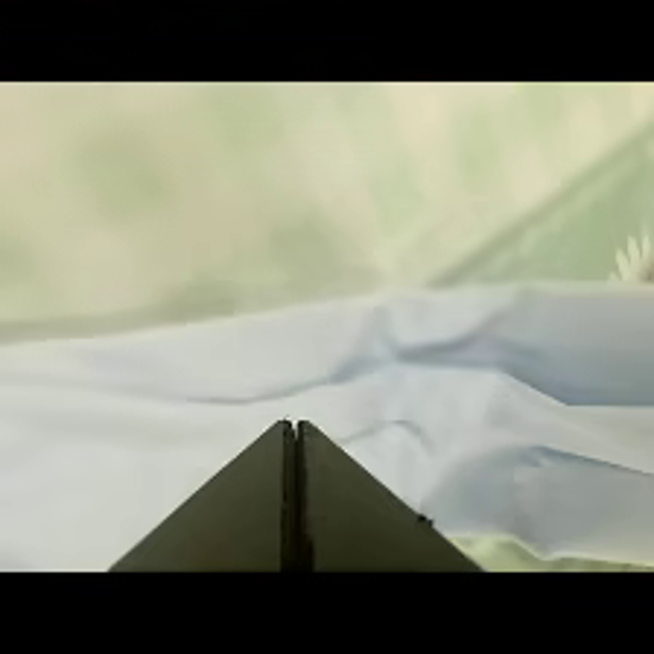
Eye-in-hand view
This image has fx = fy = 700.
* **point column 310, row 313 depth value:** 40.8 centimetres
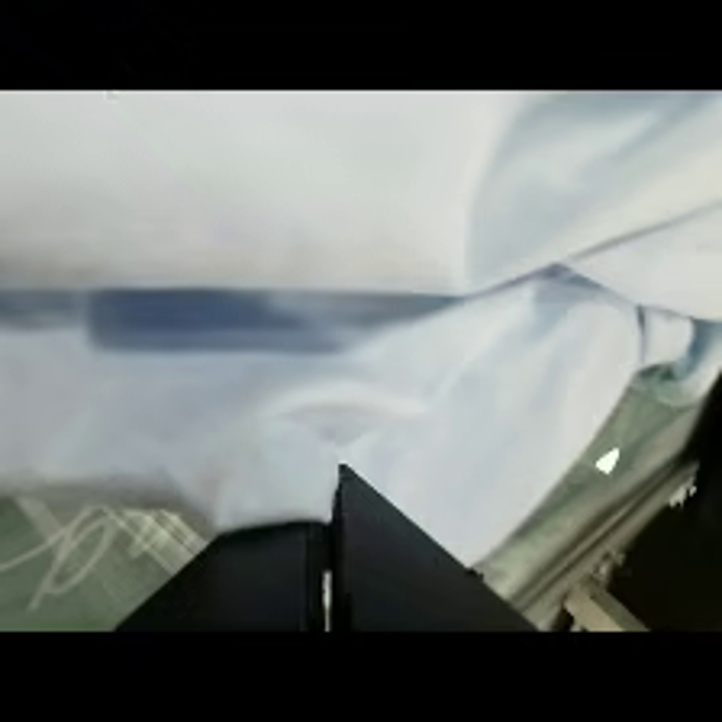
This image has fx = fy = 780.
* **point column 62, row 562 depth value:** 15.8 centimetres
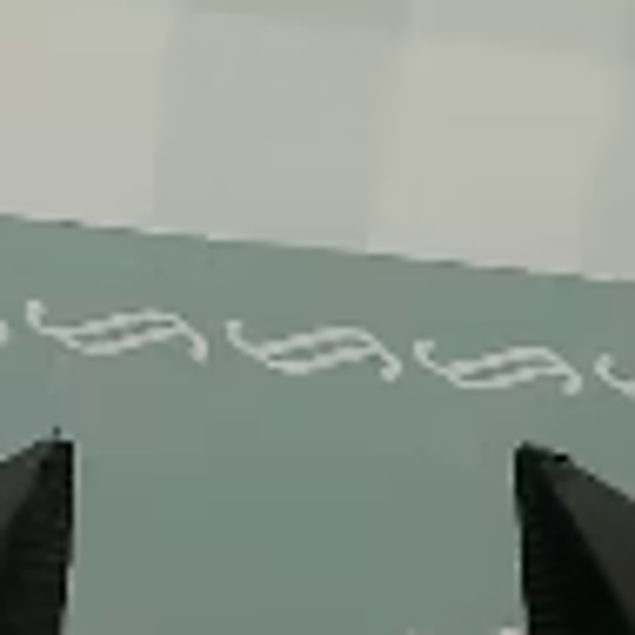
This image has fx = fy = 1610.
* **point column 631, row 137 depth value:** 28.2 centimetres
